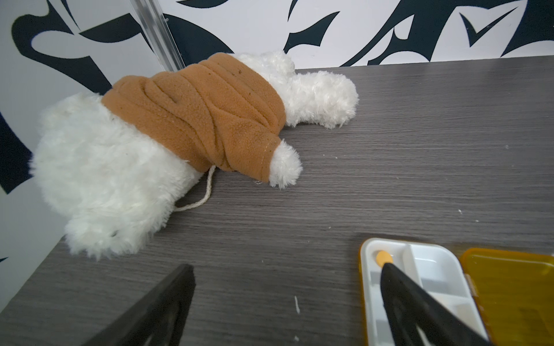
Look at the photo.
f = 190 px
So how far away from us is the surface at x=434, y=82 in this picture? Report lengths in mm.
Its depth is about 330 millimetres.
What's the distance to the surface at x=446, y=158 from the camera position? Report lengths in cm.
The camera is 21.5 centimetres from the surface at x=446, y=158.
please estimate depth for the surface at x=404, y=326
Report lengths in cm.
Roughly 8.0 centimetres.
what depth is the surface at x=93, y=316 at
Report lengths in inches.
I'd say 5.7 inches.
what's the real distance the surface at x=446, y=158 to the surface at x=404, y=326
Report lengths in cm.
About 20.2 centimetres.
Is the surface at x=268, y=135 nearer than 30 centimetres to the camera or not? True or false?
true
